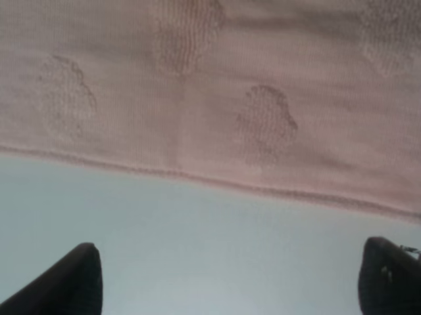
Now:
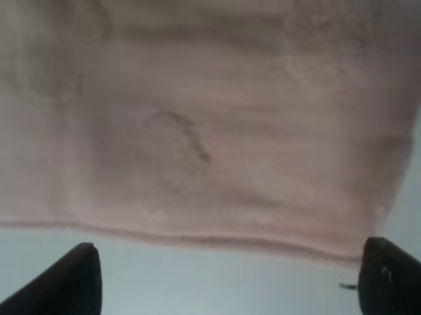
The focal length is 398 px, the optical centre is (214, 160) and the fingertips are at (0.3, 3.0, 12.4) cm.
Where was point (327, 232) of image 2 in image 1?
[394, 192]
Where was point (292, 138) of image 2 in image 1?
[365, 112]
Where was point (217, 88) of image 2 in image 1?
[306, 68]
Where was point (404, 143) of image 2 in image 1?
out of view
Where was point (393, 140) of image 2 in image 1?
out of view
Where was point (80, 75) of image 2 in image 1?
[199, 54]
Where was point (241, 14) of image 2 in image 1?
[328, 10]
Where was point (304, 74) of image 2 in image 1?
[377, 59]
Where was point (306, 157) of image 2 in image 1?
[377, 128]
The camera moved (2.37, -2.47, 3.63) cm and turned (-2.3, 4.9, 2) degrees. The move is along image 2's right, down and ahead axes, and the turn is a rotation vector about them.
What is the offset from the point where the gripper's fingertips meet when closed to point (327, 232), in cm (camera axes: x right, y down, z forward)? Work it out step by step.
In image 1: (394, 192)
Lens distortion: small
With the camera's turn undone = (394, 192) rotated by (2.3, -4.9, -2) degrees = (355, 170)
Shift in y = 170 - 232 = -62 px
Pixels from centre = 170 - 160 = 10 px
Depth = (focal length · move down - pixels from centre · move ahead) / shift = (398 · (-2.47) - 10 · 3.63) / (-62) = (-983.06 - 36.3) / (-62) = -1019.36 / (-62) = 16.4 cm
Right of the camera = (x - centre x) · depth / focal length = (327 - 214) · 16.4 / 398 = 4.7 cm
Down from the camera = (y - centre y) · depth / focal length = (232 - 160) · 16.4 / 398 = 3.0 cm
From the fingertips = (right, down, depth) - fingertips = (4.7, 3.0, 16.4) - (0.3, 3.0, 12.4) = (4.4, 0.0, 4.0) cm
Would the fingertips close on that exact spot? no
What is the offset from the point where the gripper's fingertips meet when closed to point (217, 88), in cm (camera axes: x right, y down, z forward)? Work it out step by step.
In image 1: (306, 68)
Lens distortion: small
With the camera's turn undone = (306, 68) rotated by (2.3, -4.9, -2) degrees = (268, 50)
Shift in x = 268 - 217 = 51 px
Pixels from centre = 268 - 214 = 54 px
Depth = (focal length · move right - pixels from centre · move ahead) / shift = (398 · 2.37 - 54 · 3.63) / 51 = (943.26 - 196.02) / 51 = 747.24 / 51 = 14.7 cm
Right of the camera = (x - centre x) · depth / focal length = (217 - 214) · 14.7 / 398 = 0.1 cm
Down from the camera = (y - centre y) · depth / focal length = (88 - 160) · 14.7 / 398 = -2.7 cm
From the fingertips = (right, down, depth) - fingertips = (0.1, -2.7, 14.7) - (0.3, 3.0, 12.4) = (-0.2, -5.7, 2.3) cm
Would the fingertips close on that exact spot? no
